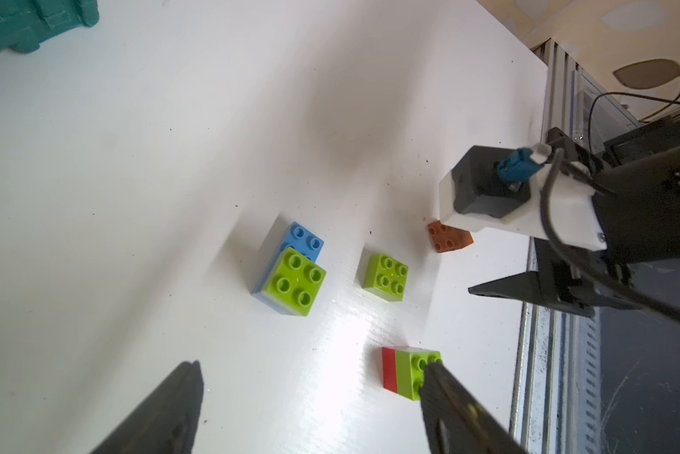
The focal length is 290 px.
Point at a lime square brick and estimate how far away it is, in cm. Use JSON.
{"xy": [386, 274], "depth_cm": 26.2}
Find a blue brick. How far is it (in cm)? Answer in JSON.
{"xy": [300, 238], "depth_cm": 23.4}
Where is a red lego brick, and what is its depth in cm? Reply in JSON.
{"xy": [389, 359], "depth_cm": 25.1}
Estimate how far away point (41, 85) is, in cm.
21.8
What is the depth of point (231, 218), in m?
0.24
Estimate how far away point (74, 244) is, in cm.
20.0
